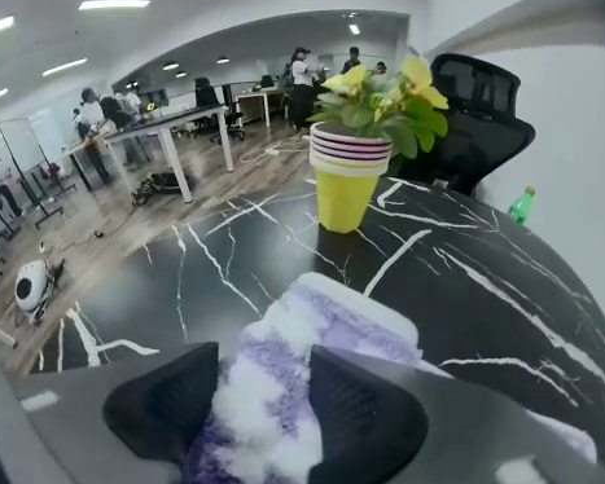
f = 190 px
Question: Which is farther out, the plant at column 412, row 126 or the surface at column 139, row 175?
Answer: surface at column 139, row 175

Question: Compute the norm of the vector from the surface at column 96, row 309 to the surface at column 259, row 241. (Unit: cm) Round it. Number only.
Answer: 19

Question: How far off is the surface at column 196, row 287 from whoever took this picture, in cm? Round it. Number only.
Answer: 16

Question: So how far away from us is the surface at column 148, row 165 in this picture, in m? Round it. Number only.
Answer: 2.46

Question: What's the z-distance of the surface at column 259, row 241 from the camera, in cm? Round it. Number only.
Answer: 21

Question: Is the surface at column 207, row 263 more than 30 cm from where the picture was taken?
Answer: no

